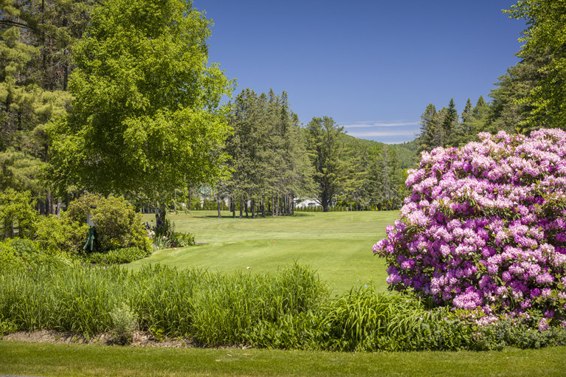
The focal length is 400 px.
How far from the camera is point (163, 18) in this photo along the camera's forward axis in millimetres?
22031

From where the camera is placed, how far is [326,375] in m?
5.51

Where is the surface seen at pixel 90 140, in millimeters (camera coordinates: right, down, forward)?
(-9661, -2406, 20062)

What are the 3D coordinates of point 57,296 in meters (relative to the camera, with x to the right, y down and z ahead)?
(-4.67, 2.23, 8.30)

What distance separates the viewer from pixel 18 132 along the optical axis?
1146 inches

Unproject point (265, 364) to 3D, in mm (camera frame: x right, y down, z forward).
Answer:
(-264, 2634, 5973)

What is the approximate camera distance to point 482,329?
21.1 ft

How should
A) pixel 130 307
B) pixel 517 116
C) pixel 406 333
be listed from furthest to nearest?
pixel 517 116 > pixel 130 307 > pixel 406 333

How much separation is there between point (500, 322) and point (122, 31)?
68.1 feet

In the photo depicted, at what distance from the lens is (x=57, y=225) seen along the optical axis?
1766 cm

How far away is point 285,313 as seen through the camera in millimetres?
7660

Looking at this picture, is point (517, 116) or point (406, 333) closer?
point (406, 333)

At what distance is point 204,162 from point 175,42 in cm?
663

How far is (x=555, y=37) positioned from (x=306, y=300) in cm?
1734

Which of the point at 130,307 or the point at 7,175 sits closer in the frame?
the point at 130,307

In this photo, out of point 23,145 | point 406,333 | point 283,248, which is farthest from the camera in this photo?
point 23,145

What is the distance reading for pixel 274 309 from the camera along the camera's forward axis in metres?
7.49

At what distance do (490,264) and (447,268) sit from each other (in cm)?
70

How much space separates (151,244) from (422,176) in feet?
50.2

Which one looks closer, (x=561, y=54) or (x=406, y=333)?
(x=406, y=333)

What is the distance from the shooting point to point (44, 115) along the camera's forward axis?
2725 cm

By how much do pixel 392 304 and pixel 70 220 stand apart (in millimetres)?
16525

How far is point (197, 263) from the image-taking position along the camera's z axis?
54.2 feet
